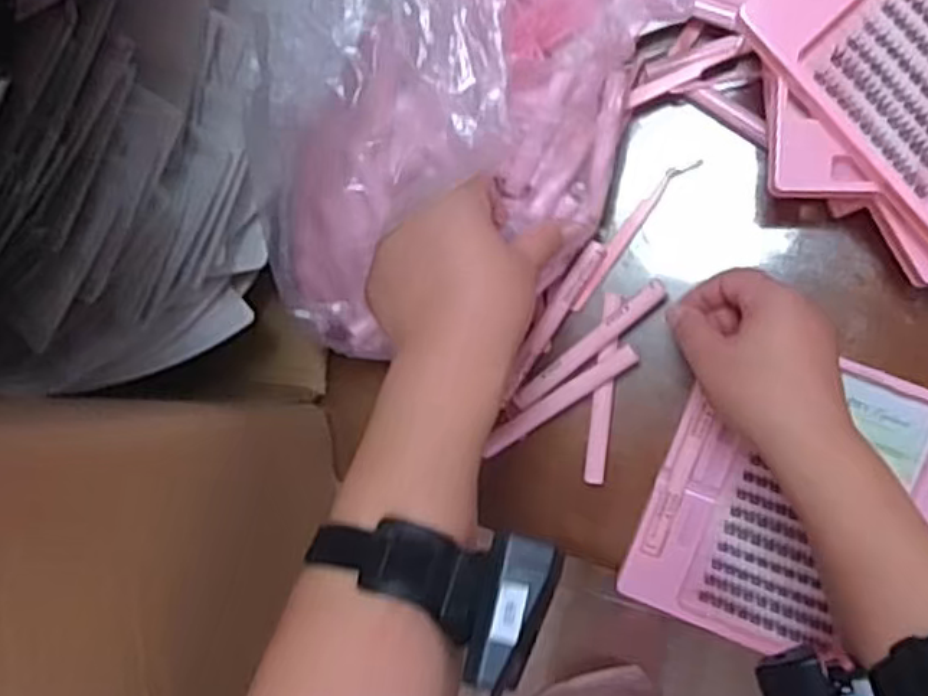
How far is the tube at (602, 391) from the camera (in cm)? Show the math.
Opposite edges: (613, 293), (593, 486)
Real span parallel to the image plane ≈ 12.5 cm
Apparent span = √((613 − 593)² + (486 − 293)²) = 194 px
Focal length ≈ 900 px
Distance = focal length × real span / apparent span = 900 × 12.5 / 194 = 58.0 cm
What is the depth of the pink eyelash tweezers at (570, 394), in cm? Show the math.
Opposite edges: (485, 449), (634, 349)
Real span parallel to the image plane ≈ 11.7 cm
Apparent span = √((634 − 485)² + (449 − 349)²) = 179 px
Distance = focal length × real span / apparent span = 900 × 11.7 / 179 = 58.8 cm
